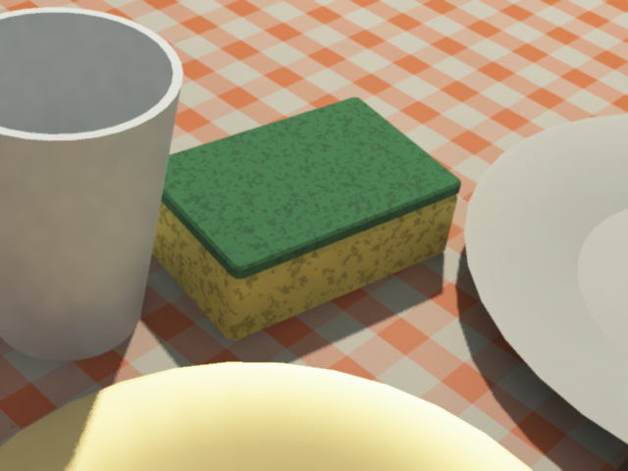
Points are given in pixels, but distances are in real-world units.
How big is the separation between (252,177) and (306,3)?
0.690ft

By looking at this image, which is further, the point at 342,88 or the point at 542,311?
the point at 342,88

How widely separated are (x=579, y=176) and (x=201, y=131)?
0.165 m

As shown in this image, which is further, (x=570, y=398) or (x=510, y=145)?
(x=510, y=145)

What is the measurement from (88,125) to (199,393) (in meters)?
0.102

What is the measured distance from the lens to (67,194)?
1.080 ft

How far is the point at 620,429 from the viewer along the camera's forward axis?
1.200ft

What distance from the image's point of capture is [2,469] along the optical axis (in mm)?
328

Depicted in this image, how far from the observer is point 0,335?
0.390m

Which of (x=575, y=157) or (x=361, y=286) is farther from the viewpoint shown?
(x=575, y=157)

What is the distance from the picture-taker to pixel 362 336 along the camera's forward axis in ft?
1.348

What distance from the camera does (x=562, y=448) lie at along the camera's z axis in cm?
38.0

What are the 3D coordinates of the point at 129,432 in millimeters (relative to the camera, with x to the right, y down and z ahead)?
(-57, 61, 347)

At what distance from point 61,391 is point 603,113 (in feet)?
0.999

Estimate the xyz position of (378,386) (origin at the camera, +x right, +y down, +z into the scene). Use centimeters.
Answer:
(2.1, 4.9, 36.9)

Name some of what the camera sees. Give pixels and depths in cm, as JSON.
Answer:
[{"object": "cup", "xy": [81, 181], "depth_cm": 32.7}]

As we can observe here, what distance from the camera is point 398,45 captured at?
0.576 m

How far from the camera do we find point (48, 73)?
37.8cm
